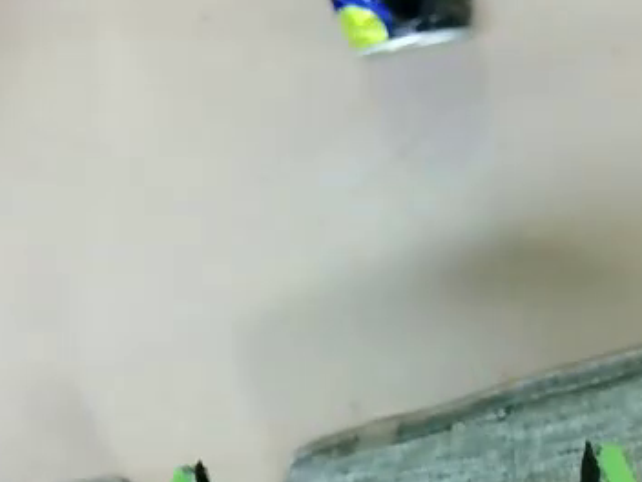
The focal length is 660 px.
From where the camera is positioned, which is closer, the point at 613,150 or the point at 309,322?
the point at 613,150

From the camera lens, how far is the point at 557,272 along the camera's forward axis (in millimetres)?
355

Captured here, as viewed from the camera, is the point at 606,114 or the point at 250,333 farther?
the point at 250,333

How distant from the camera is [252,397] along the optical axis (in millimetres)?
410

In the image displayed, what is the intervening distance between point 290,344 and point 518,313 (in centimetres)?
13.8

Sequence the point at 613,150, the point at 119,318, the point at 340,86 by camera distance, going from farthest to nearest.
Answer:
the point at 119,318 > the point at 340,86 > the point at 613,150

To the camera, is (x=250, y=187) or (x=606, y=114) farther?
(x=250, y=187)

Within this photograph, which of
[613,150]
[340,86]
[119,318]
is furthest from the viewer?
[119,318]

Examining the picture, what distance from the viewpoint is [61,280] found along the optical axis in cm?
44.6

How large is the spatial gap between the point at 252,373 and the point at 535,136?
222 mm

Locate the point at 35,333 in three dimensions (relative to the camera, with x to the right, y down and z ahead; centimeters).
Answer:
(-21.2, 6.3, 45.6)

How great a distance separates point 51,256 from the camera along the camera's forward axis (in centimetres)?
44.8

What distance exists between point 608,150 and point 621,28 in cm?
7.2

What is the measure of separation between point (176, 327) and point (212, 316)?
28 mm

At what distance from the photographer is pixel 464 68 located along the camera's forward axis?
1.192 ft

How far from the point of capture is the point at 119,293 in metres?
0.433

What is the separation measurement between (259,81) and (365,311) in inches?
6.02

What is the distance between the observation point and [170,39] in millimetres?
412

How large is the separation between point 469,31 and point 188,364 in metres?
0.268

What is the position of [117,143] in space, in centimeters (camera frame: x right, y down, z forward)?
(-13.5, -6.7, 42.7)

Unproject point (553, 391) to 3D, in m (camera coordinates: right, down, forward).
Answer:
(0.126, 0.080, 0.338)

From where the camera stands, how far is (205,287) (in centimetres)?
41.4

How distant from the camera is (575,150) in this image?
349 mm
